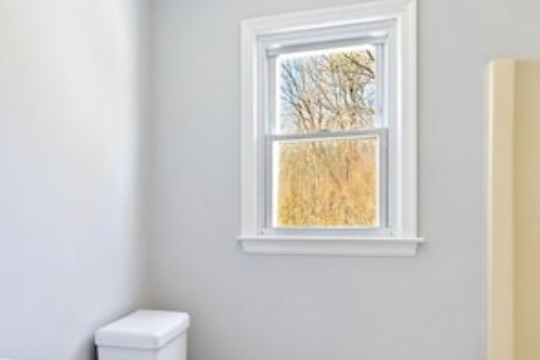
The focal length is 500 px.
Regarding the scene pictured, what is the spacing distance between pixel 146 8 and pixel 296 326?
1.62 metres

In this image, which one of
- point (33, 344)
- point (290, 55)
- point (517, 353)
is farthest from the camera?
point (290, 55)

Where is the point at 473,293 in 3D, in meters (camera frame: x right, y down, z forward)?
(0.77, 0.46, 2.16)

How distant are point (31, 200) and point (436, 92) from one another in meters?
1.65

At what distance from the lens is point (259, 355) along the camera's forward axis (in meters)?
2.20

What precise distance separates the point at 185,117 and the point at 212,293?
2.73ft

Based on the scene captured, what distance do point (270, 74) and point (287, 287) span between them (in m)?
0.98

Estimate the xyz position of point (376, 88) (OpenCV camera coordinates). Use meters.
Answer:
(0.42, -0.37, 2.38)

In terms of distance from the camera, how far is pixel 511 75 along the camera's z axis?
216cm

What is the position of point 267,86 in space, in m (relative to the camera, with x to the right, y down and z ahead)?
(-0.04, -0.41, 2.42)

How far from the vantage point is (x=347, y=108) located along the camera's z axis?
94.1 inches

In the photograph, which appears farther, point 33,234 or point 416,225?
point 416,225

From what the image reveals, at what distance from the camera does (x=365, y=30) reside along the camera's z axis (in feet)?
7.81

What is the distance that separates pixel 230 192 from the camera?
7.55 feet

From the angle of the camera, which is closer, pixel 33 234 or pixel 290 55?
pixel 33 234

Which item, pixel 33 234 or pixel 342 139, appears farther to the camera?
pixel 342 139

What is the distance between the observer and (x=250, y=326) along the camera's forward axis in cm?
222

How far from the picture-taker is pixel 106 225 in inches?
73.6

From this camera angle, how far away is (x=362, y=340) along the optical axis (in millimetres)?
2172

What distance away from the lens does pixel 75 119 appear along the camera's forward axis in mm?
1663

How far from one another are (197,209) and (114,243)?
0.50m

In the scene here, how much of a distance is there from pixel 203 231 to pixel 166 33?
3.15ft

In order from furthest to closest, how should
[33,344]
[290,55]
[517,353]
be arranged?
1. [290,55]
2. [517,353]
3. [33,344]
